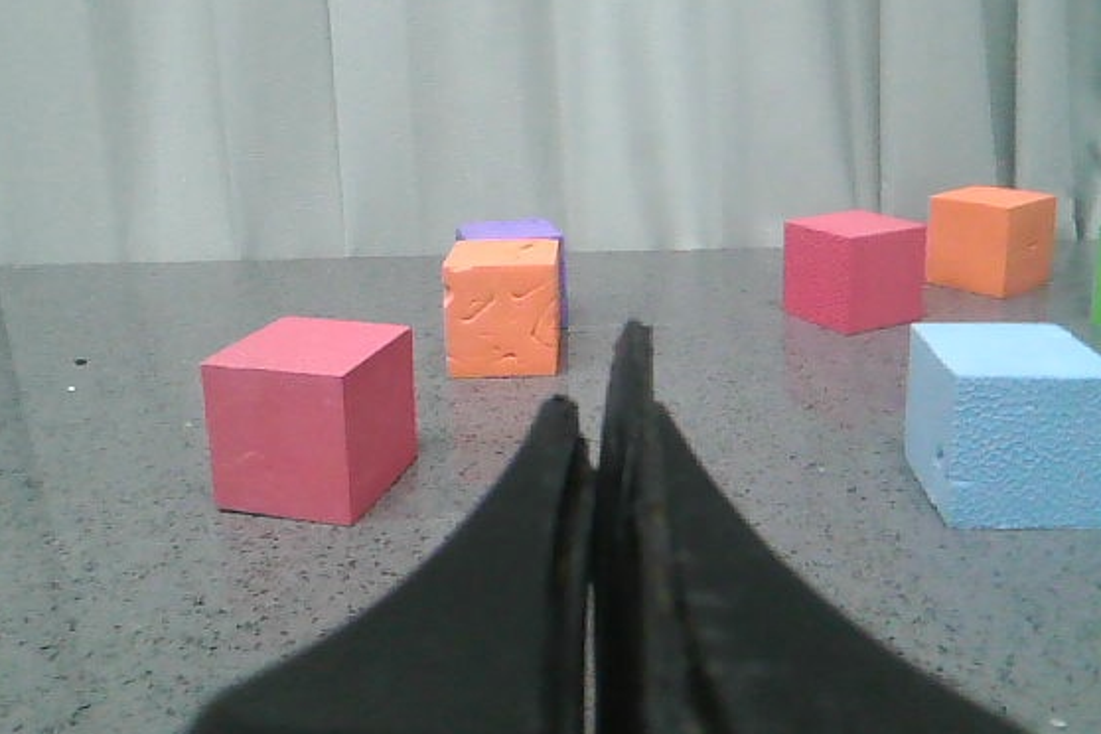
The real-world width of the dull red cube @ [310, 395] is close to 3.2 inches.
